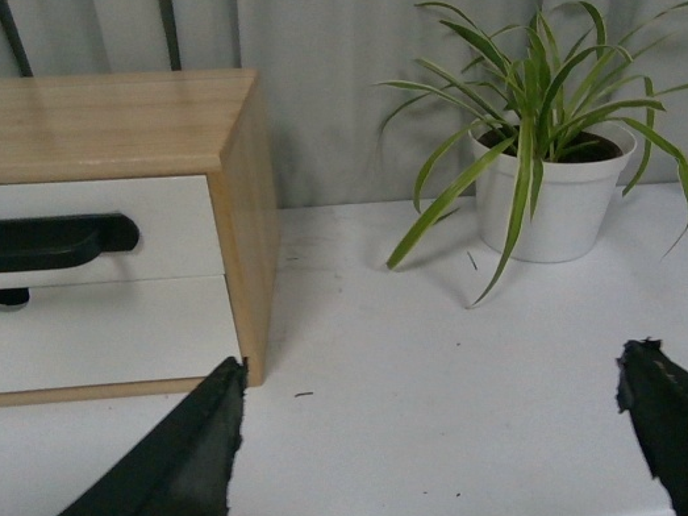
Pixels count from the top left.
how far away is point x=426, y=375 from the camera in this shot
It's about 45.8 centimeters away.
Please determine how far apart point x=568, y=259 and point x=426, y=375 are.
It's about 25.0 centimeters.
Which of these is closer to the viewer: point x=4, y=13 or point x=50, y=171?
Should be point x=50, y=171.
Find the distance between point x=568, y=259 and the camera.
Roughly 59.1 centimeters from the viewpoint.
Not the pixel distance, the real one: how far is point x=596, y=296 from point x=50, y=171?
Roughly 50.3 centimeters.
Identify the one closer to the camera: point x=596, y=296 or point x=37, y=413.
Looks like point x=37, y=413.
